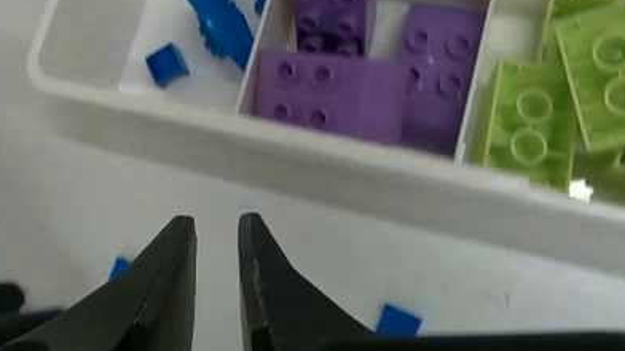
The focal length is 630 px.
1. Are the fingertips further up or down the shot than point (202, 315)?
up
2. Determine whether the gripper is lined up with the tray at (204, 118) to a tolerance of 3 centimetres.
no
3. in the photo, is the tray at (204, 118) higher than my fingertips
yes
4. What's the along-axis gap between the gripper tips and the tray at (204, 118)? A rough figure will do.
3 inches
